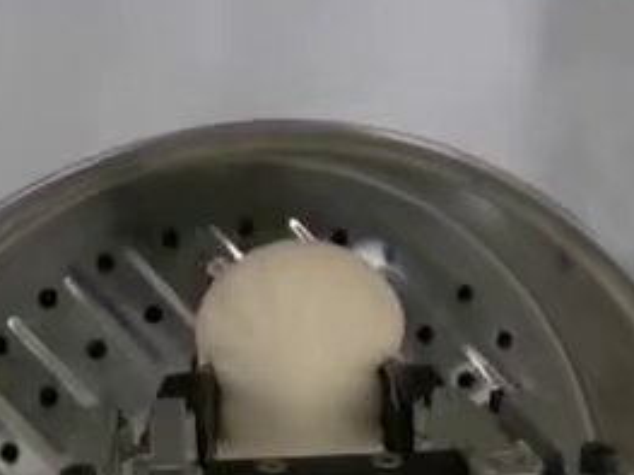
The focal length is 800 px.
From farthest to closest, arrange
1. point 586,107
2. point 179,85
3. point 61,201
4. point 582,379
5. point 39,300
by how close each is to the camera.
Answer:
point 586,107 > point 179,85 > point 582,379 > point 39,300 > point 61,201

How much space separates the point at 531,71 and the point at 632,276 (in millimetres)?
248

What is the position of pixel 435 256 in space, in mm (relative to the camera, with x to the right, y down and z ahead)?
(44, 7, 305)

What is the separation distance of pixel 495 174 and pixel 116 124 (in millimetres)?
243

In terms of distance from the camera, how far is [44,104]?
1.319 feet

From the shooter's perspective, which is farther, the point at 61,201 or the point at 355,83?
the point at 355,83

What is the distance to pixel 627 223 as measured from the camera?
49.6 centimetres

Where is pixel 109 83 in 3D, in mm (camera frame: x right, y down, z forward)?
(-110, -82, 410)

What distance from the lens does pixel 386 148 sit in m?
0.226

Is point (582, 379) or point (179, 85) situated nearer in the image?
point (582, 379)

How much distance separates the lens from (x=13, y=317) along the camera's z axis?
266 millimetres

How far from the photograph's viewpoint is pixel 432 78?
0.458 meters

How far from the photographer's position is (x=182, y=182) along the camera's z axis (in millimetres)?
273

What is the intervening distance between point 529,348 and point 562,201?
0.194 meters

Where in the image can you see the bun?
[302,312]

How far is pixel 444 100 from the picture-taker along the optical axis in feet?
1.513

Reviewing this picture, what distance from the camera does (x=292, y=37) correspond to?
43.5 centimetres

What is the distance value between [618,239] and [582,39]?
0.122 m
